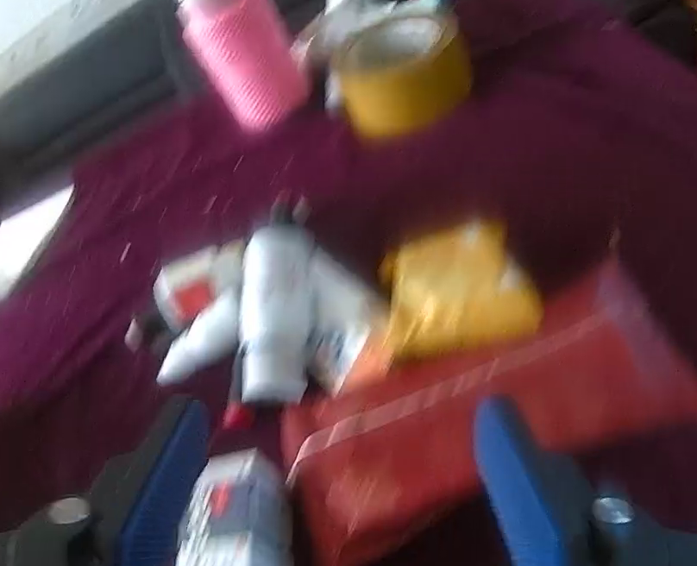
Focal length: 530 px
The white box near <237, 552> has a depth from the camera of 17.8 centimetres.
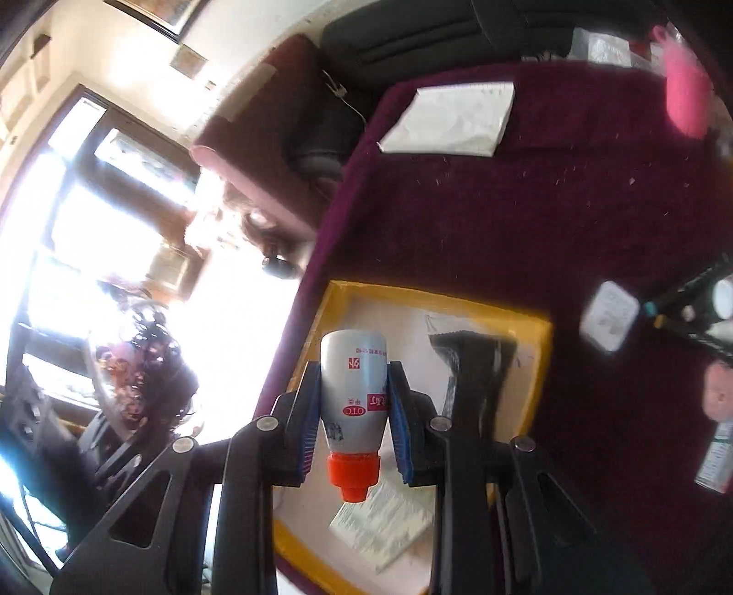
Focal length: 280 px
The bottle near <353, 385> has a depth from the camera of 10.6 centimetres.
